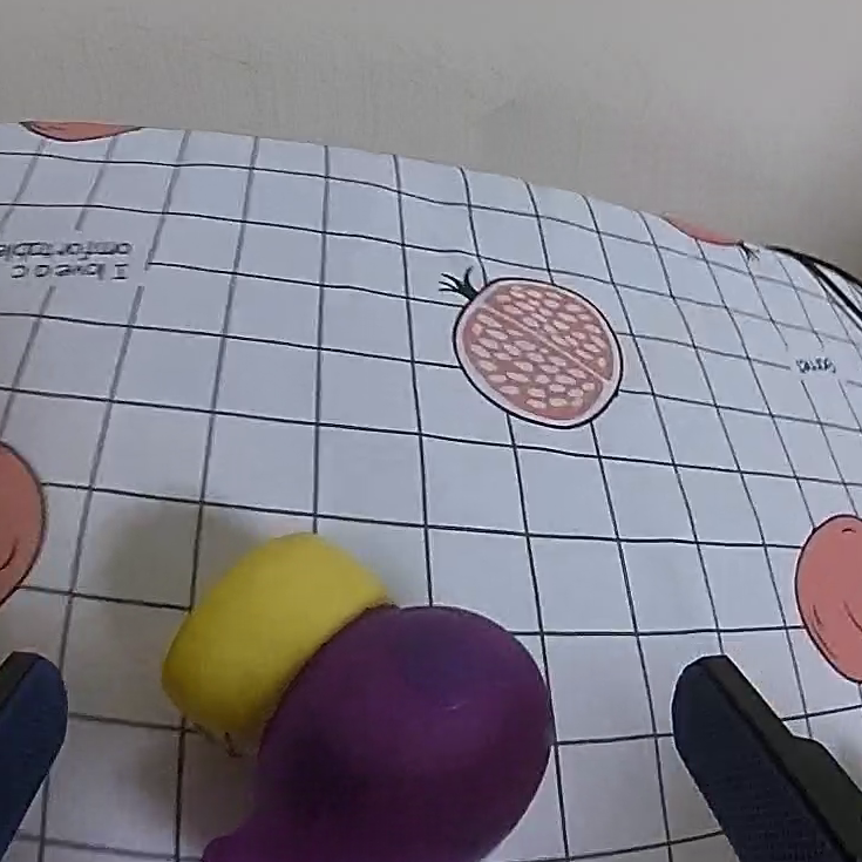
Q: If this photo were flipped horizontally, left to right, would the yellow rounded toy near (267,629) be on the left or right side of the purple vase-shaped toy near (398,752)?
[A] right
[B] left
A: [A] right
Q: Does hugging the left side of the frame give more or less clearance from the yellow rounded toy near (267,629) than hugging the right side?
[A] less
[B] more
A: [A] less
